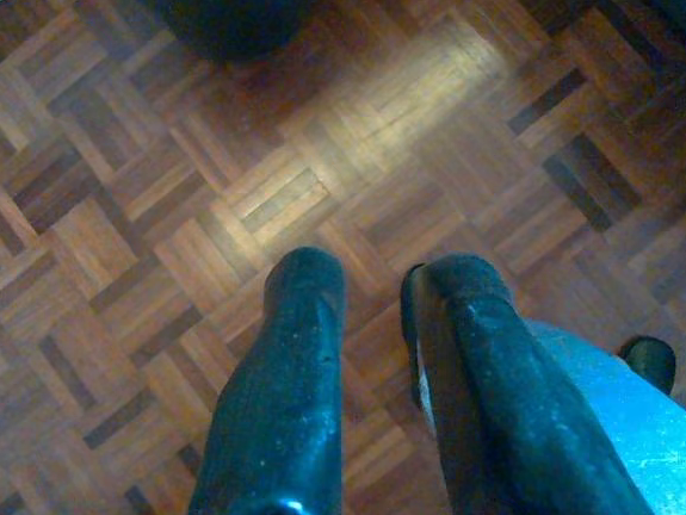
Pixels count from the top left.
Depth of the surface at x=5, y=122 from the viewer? 69.7 centimetres
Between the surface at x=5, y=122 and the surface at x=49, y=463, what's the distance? 49.8 centimetres
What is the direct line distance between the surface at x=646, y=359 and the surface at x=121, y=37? 83.8 centimetres
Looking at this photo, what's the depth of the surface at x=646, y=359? 59.5 centimetres
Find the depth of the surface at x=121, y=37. 68.6 centimetres
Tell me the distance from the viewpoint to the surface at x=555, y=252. 62.9 centimetres
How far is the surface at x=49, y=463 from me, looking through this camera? 67.0 centimetres
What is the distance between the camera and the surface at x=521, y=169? 63.5 centimetres
